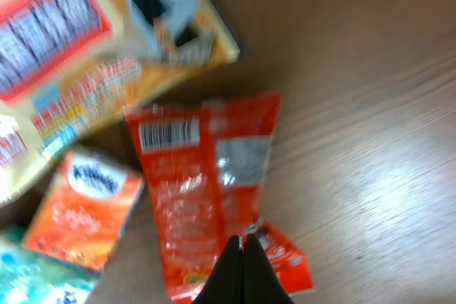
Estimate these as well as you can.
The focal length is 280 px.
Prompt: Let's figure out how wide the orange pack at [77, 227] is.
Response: 53 mm

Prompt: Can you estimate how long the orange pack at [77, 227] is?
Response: 76 mm

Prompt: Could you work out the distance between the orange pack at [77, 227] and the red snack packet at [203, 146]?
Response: 104 mm

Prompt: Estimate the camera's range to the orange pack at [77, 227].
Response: 186 mm

